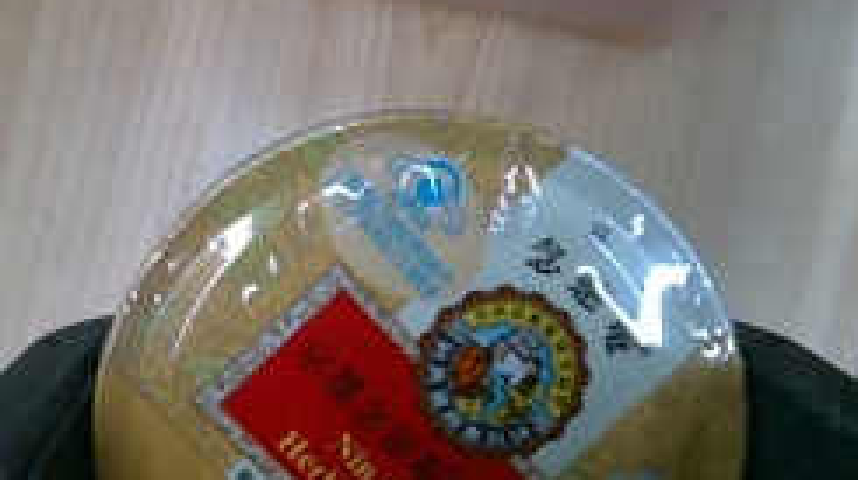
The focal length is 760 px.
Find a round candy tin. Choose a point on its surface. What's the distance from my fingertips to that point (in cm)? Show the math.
Where the fingertips would meet: at (391, 362), depth ≈ 11.2 cm
Round candy tin: at (421, 387), depth ≈ 6.9 cm
Ahead = object depth - fingertip depth = 6.9 - 11.2 = -4.3 cm
Right of the fingertips ≈ -0.1 cm
Down from the fingertips ≈ 0.0 cm
Straight-line distance = sqrt(ahead^2 + right^2 + down^2) = sqrt((-4.3)^2 + (-0.1)^2 + 0.0^2) = 4.3 cm
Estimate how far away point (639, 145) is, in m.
0.199
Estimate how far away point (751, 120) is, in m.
0.197
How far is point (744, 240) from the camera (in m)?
0.197
